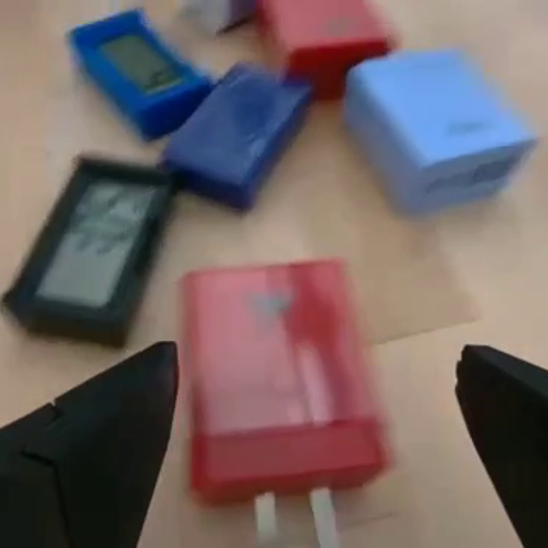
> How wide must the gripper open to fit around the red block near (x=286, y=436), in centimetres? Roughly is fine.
4 centimetres
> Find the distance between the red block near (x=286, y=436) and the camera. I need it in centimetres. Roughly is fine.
11 centimetres
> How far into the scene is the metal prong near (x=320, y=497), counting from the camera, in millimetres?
132 millimetres
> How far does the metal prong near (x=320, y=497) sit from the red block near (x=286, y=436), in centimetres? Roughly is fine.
3 centimetres
